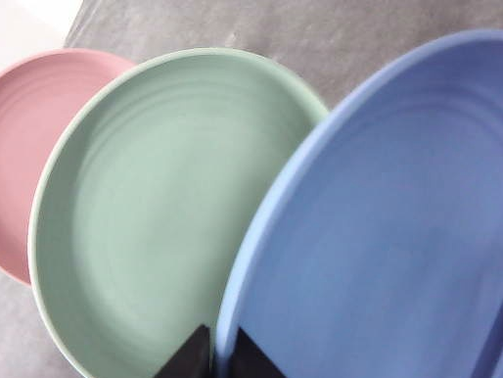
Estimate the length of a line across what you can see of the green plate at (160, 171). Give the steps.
Actual size ≈ 17.6 cm
Edges: (69, 359), (232, 50)
Size in pixels = √((232 − 69)² + (359 − 50)²) = 349 px
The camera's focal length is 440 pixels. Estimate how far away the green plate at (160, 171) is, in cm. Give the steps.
Distance from the camera = focal length × actual size / size in pixels = 440 × 17.6 / 349 = 22.2 cm
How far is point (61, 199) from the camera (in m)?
0.209
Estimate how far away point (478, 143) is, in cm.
16.3
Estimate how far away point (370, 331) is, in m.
0.163
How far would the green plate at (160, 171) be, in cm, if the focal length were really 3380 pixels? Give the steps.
Distance from the camera = focal length × actual size / size in pixels = 3380 × 17.6 / 349 = 170.5 cm
